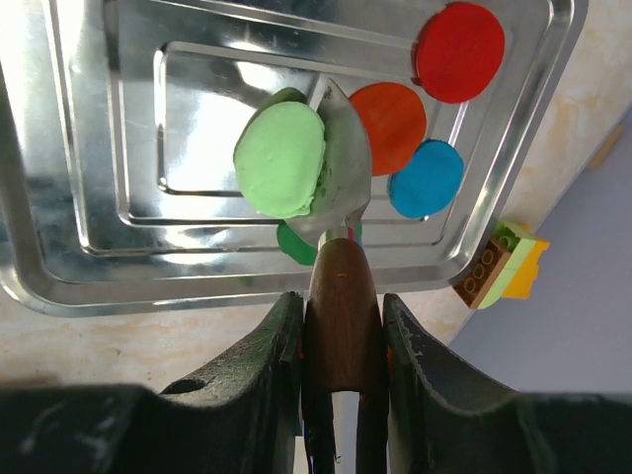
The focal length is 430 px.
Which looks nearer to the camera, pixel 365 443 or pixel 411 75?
pixel 365 443

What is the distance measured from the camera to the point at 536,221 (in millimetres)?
387

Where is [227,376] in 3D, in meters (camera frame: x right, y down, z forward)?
(-0.016, 0.025, 0.078)

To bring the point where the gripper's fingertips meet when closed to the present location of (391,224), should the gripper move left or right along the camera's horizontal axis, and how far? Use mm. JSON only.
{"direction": "right", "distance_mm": 50}

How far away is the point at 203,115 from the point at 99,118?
0.05 meters

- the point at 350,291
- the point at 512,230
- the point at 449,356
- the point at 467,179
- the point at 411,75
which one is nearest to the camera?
the point at 449,356

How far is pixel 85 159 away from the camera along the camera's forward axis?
24.7cm

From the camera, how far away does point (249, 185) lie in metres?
0.22

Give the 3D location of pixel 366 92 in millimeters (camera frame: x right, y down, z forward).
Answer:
(32, -90, 264)

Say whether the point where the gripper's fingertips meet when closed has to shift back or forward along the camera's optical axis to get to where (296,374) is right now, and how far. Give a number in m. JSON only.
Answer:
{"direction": "back", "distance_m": 0.052}

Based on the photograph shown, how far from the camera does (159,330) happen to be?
12.99 inches

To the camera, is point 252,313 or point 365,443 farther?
point 252,313

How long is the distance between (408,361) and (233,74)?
0.677 feet

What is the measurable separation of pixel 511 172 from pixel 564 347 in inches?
7.84

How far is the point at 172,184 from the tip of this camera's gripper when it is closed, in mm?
163

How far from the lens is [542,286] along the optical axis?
0.44 meters

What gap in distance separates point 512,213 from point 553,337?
0.487ft

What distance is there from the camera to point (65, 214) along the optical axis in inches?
10.28

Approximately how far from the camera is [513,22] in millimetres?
266

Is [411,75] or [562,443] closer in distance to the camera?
[562,443]

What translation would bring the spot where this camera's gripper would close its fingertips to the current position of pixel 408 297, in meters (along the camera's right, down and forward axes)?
(0.076, 0.035, 0.245)

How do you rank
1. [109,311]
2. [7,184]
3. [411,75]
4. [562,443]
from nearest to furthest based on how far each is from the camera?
1. [562,443]
2. [7,184]
3. [411,75]
4. [109,311]

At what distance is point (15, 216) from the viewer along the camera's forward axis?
0.25 meters

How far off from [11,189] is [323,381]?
22.4cm

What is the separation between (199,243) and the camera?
0.30 m

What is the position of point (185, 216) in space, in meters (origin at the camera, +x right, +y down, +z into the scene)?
(-0.083, -0.013, 0.283)

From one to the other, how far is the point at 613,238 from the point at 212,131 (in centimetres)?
37.4
